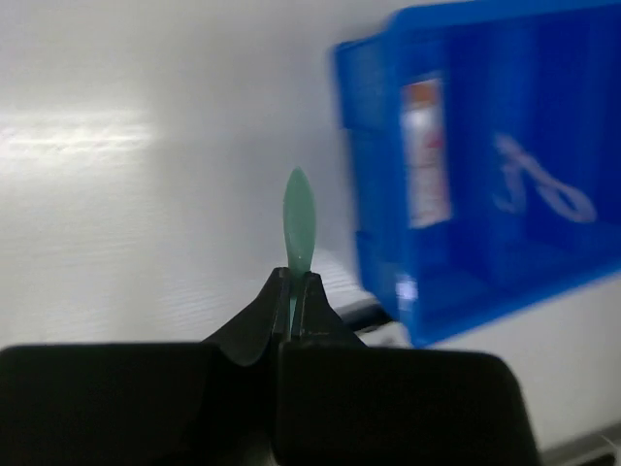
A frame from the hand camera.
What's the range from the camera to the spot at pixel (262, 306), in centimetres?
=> around 10.4 centimetres
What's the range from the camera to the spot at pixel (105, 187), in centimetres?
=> around 23.5 centimetres
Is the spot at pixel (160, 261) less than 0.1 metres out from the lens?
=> nope
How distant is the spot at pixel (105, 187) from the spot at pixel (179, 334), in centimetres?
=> around 11.6 centimetres
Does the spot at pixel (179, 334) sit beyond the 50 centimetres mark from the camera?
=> nope
